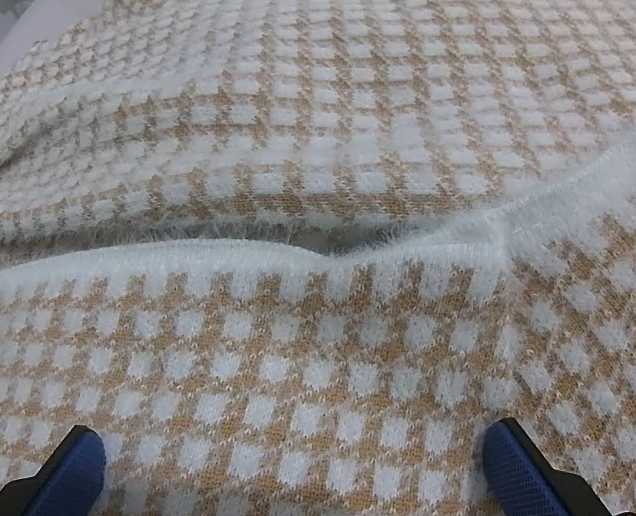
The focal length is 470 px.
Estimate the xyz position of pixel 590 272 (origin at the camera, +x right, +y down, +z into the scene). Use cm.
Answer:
(6.7, 0.2, 10.3)

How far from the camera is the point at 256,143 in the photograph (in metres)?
0.148

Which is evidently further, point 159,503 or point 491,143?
point 491,143

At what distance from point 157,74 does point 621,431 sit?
0.640 feet

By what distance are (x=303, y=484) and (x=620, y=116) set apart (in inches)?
5.73

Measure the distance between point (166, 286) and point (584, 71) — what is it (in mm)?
159

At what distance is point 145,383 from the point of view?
11.4 cm

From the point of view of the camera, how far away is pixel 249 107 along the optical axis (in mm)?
153

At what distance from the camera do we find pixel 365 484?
0.099 meters

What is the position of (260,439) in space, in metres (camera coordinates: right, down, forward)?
(-0.013, 0.043, 0.105)

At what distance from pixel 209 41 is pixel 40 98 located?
0.087 metres

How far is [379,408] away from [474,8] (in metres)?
0.160

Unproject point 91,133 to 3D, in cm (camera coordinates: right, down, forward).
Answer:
(-8.5, -5.0, 16.3)

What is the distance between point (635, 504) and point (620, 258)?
0.196 feet

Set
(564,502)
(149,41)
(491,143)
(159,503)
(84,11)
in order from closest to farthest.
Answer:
(564,502) → (159,503) → (491,143) → (149,41) → (84,11)

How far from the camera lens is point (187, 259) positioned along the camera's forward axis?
12.9 cm

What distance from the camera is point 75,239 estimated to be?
0.145m

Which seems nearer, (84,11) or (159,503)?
(159,503)

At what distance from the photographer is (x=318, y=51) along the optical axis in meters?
0.167

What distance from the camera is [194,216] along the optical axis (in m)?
0.131

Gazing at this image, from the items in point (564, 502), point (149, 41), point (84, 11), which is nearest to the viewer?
point (564, 502)

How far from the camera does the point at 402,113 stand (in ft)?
0.505

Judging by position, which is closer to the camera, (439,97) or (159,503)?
(159,503)
